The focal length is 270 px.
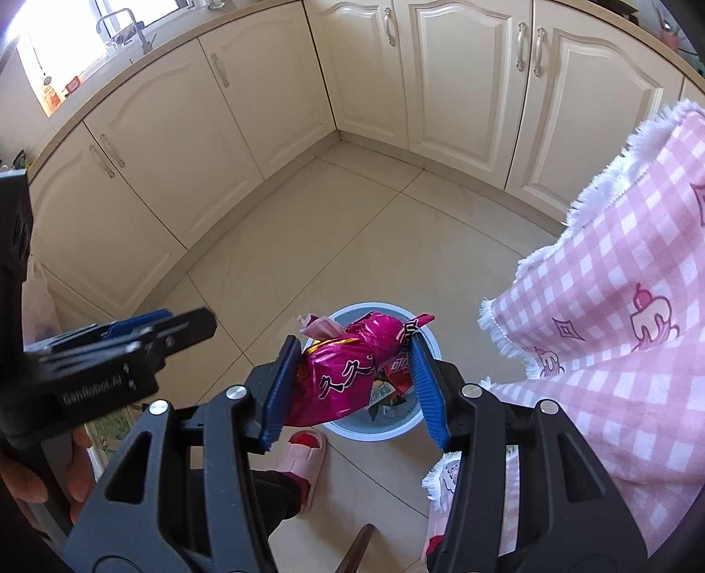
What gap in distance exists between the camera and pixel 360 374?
0.344ft

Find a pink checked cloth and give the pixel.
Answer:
[617, 309]

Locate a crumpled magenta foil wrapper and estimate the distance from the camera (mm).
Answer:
(348, 370), 103 mm

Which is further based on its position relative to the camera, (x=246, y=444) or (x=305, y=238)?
(x=305, y=238)

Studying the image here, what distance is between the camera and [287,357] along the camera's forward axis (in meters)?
0.101

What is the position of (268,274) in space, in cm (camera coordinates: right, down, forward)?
(-29.4, 0.9, 90.7)

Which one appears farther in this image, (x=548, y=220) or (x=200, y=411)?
(x=548, y=220)

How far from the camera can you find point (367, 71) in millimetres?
795

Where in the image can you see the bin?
[428,340]

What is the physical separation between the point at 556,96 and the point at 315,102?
93.9 cm

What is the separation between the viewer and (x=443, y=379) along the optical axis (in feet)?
0.277

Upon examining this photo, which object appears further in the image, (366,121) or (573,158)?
(366,121)

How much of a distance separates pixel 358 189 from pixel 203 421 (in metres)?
1.053

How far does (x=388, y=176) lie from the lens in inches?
41.71

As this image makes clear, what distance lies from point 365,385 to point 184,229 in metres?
1.041

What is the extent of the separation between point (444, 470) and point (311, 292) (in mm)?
652

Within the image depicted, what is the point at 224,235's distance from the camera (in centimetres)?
105.7

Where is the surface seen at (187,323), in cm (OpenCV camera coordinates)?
(-8.7, 2.7, 12.1)

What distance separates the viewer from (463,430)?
64 mm

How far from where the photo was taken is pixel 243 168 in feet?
3.126
